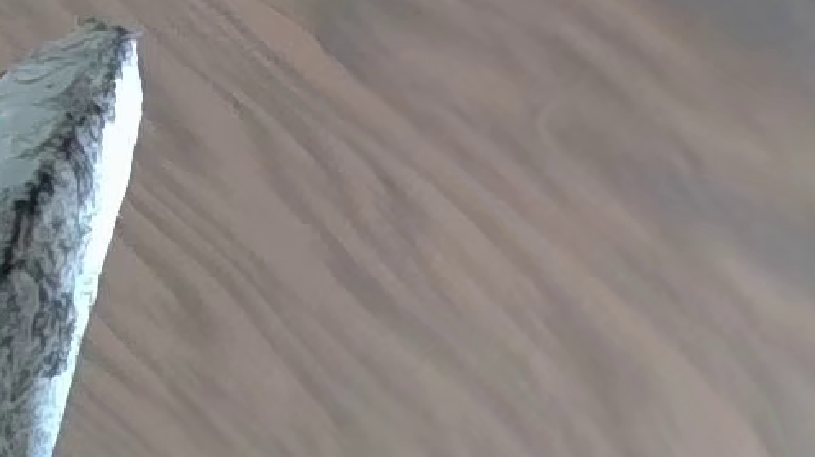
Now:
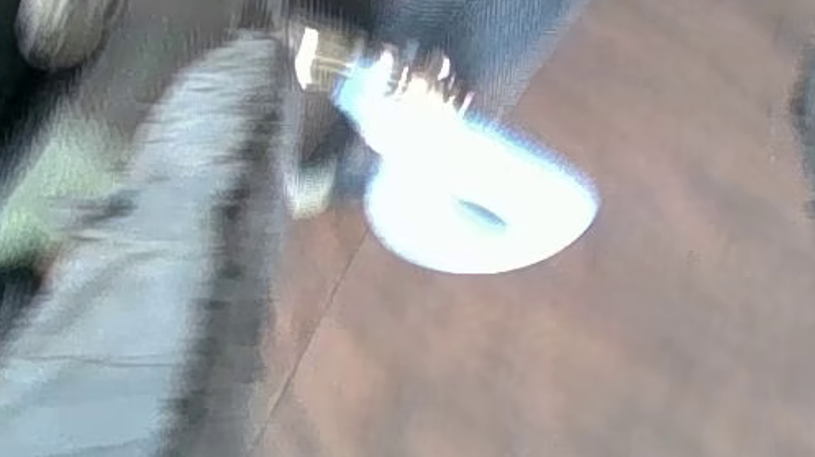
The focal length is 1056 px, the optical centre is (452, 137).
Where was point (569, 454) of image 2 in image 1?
out of view
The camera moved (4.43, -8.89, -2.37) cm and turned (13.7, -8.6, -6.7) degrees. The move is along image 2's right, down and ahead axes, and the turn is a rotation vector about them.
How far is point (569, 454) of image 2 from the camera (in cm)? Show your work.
Match in image 1: out of view, so can't triangulate
Depth by eye ≈ 27.3 cm
